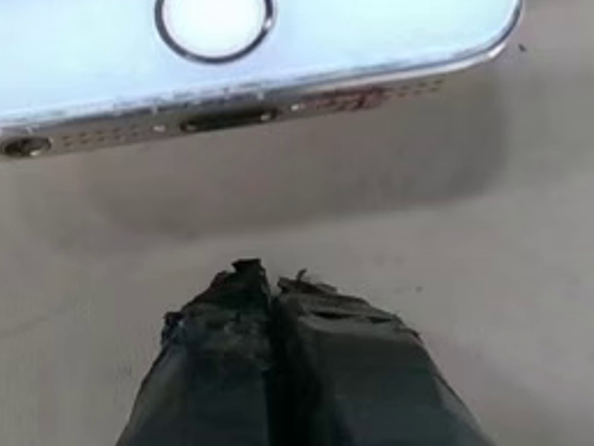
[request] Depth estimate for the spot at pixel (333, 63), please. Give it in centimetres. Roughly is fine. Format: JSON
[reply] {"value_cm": 9}
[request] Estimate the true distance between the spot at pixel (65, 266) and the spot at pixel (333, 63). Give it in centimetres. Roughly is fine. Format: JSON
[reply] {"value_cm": 4}
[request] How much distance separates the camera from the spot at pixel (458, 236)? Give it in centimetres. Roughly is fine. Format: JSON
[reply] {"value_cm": 11}
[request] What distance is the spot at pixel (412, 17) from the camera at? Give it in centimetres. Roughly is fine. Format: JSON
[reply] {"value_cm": 9}
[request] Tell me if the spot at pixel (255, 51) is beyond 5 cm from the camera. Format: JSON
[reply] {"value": true}
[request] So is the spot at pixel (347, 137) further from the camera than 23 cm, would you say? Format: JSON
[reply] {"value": false}
